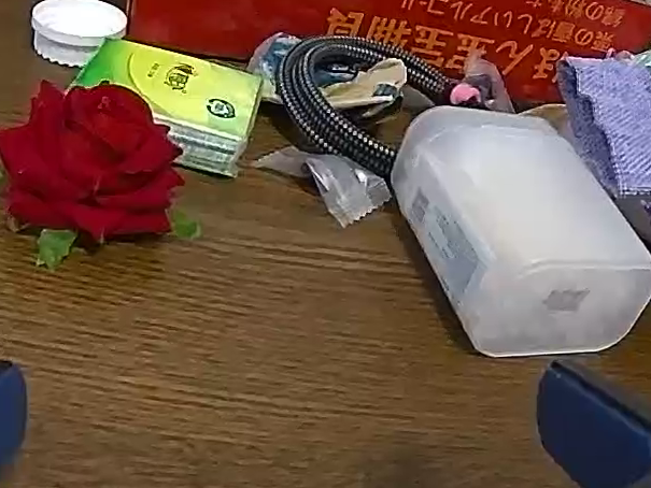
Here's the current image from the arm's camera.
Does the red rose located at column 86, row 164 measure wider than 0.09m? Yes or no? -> no
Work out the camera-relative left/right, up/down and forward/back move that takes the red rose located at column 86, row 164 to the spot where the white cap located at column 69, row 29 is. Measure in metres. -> 0.032m left, 0.057m up, 0.095m forward
